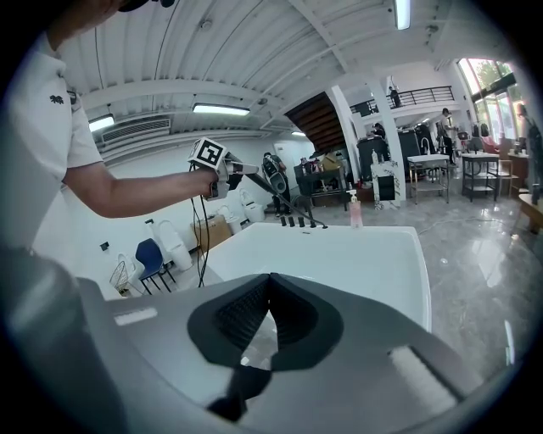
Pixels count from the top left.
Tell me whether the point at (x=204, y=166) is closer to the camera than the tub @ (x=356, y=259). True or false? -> true
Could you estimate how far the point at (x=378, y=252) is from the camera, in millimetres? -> about 545 millimetres
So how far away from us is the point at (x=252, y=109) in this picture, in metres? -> about 2.697 metres
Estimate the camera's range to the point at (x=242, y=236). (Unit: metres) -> about 1.305 metres
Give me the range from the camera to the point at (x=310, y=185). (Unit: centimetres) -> about 315.7 centimetres
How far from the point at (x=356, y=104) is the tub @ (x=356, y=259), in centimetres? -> about 895.6 centimetres
